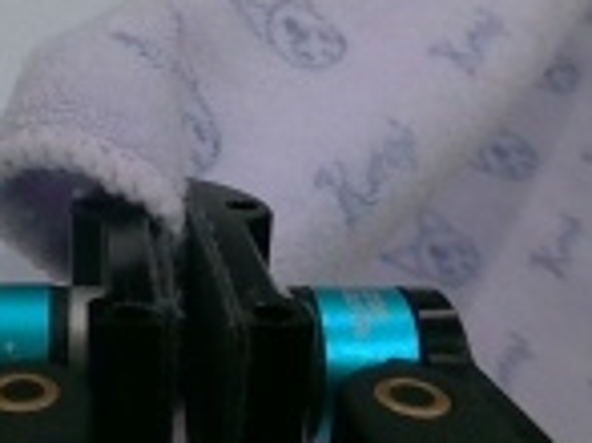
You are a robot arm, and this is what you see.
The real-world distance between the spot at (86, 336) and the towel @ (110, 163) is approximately 3.2 centimeters.
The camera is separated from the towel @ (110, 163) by 10.6 centimeters.
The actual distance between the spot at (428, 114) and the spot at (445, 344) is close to 11.1 centimeters.
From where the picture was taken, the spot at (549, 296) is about 27.3 centimeters away.
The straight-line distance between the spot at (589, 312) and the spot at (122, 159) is 19.8 centimeters.
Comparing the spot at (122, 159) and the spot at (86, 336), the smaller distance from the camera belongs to the spot at (86, 336).
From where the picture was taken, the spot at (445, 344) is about 8.6 centimeters away.
